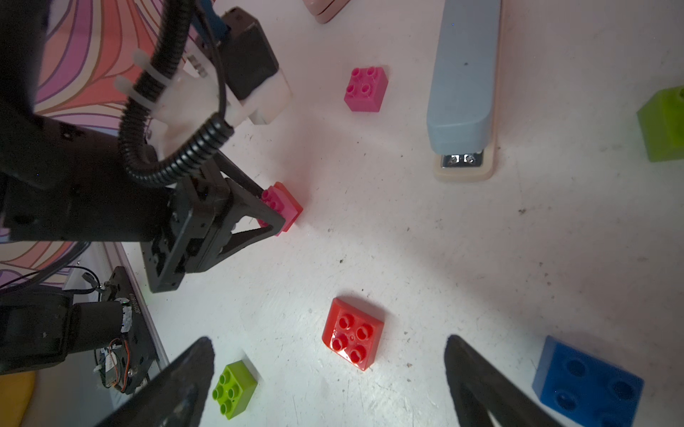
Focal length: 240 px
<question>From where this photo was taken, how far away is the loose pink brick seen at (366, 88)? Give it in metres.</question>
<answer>0.230 metres</answer>
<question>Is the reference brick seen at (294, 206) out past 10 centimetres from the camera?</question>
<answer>Yes</answer>
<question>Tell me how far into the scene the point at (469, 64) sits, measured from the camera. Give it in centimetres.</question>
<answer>14.1 centimetres</answer>
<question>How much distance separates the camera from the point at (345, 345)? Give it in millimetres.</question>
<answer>187 millimetres</answer>
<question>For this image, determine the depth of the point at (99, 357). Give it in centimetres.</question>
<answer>40.5 centimetres</answer>
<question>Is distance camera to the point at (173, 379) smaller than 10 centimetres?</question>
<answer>Yes</answer>
